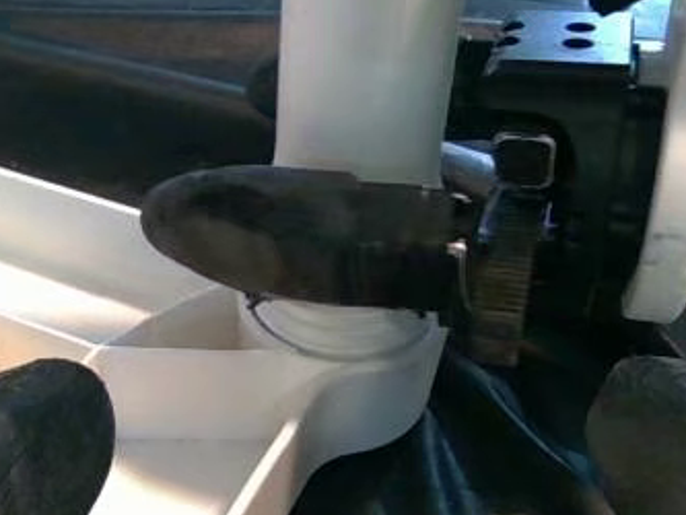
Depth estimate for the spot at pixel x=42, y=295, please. 24.5 cm.
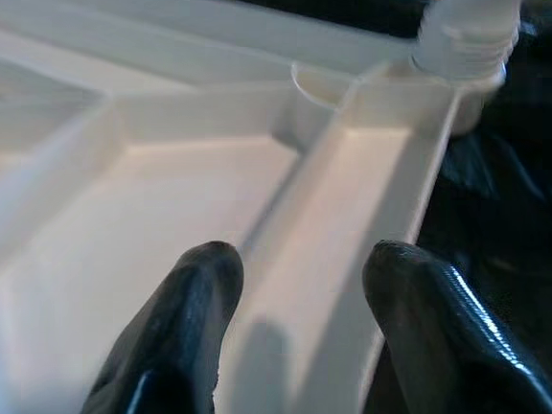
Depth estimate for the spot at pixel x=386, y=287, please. 8.9 cm.
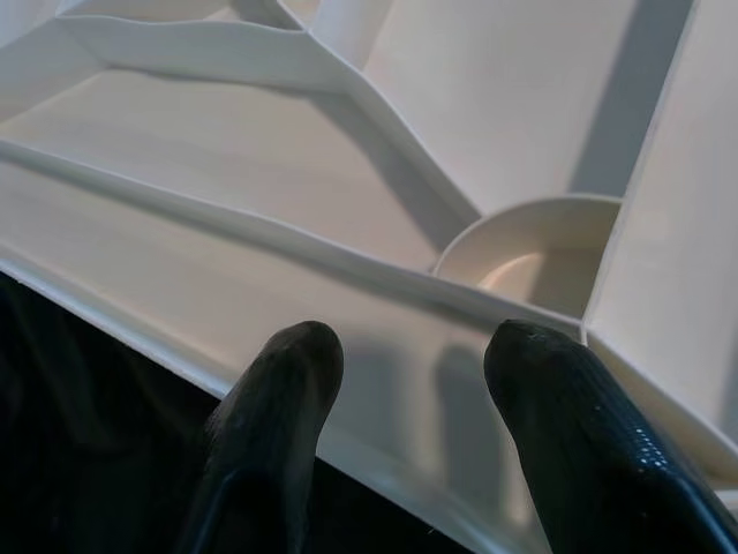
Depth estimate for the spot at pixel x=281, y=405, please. 6.9 cm.
